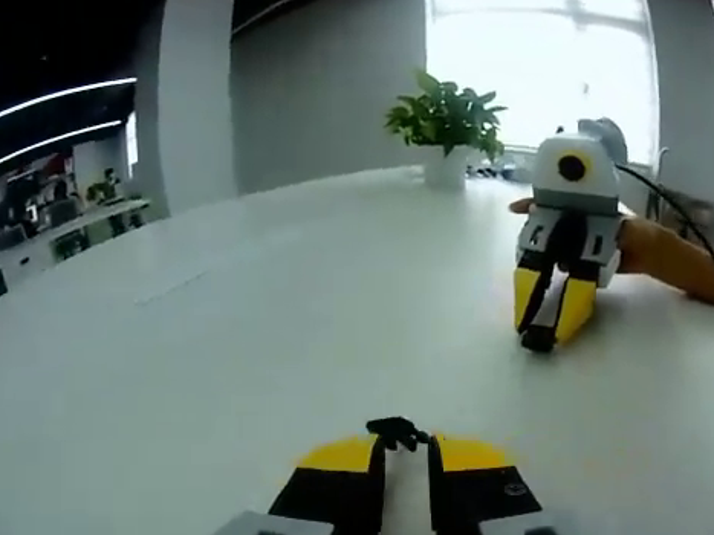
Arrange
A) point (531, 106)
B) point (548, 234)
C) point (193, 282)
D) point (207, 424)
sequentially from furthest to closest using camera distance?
point (531, 106) > point (193, 282) > point (548, 234) > point (207, 424)

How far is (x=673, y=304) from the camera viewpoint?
207 millimetres

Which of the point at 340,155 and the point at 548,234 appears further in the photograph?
the point at 340,155

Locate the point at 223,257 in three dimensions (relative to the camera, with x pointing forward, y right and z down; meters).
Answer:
(0.404, -0.177, -0.015)

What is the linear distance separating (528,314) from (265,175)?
3439mm

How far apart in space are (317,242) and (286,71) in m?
3.078

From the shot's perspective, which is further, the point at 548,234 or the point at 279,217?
the point at 279,217

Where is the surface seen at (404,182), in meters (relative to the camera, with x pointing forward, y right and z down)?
(1.018, 0.149, -0.277)

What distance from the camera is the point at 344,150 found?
2.689m

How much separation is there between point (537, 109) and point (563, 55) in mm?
492

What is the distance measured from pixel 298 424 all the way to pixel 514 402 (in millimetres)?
113

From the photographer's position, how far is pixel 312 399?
164 mm

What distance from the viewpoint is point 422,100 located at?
0.880 m

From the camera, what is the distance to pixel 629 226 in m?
0.203

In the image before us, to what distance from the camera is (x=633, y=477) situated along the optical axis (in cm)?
8.1

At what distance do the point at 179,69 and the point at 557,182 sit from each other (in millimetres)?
2842

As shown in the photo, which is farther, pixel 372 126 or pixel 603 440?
pixel 372 126

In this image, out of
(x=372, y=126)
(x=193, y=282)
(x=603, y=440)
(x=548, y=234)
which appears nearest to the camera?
(x=603, y=440)

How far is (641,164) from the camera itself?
1.464 m

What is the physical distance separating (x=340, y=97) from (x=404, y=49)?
69.8cm

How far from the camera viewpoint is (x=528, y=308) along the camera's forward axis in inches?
7.65

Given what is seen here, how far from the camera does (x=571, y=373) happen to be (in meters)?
0.157

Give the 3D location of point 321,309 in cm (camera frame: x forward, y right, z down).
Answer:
(25.7, -2.9, 3.3)
